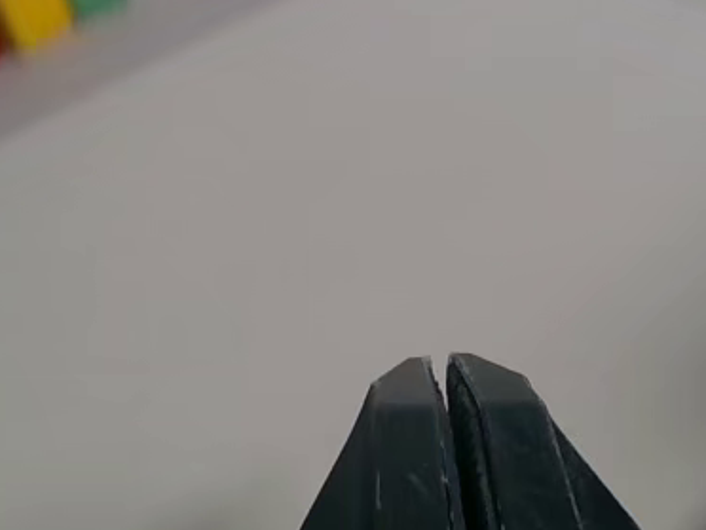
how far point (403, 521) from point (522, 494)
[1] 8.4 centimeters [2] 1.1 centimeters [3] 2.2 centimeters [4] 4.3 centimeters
[2] 1.1 centimeters
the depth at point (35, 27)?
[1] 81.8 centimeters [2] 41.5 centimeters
[2] 41.5 centimeters
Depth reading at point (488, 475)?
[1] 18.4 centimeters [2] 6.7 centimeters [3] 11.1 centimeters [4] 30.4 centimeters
[2] 6.7 centimeters
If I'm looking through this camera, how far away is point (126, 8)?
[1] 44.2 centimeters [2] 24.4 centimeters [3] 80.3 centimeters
[1] 44.2 centimeters
